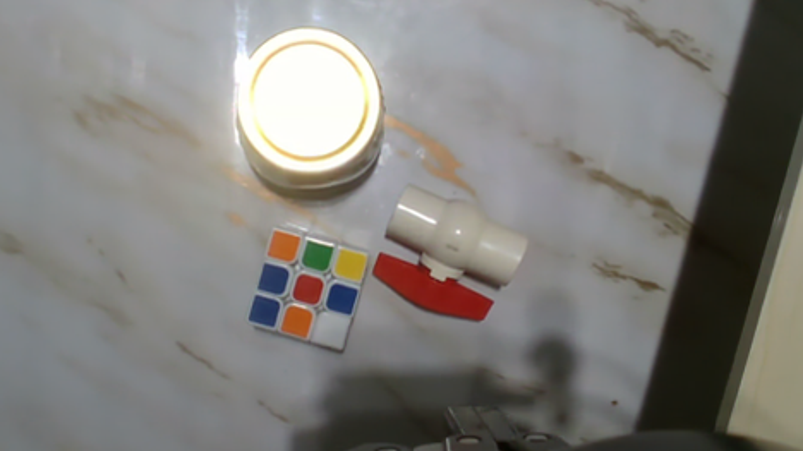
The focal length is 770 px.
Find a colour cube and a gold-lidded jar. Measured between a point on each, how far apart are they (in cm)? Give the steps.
Colour cube: at (309, 285), depth: about 41.4 cm
Gold-lidded jar: at (309, 107), depth: about 37.9 cm
Gap in the image plane: about 8.9 cm
Depth gap = 41.4 - 37.9 = 3.5 cm
Straight-line distance = sqrt(gap in the image plane^2 + depth gap^2) = sqrt(8.9^2 + 3.5^2) = 9.6 cm
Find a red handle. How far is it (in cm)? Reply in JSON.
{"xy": [434, 288], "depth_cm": 45.7}
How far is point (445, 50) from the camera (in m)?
0.46
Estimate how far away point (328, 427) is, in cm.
47.1
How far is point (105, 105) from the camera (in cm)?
46.2
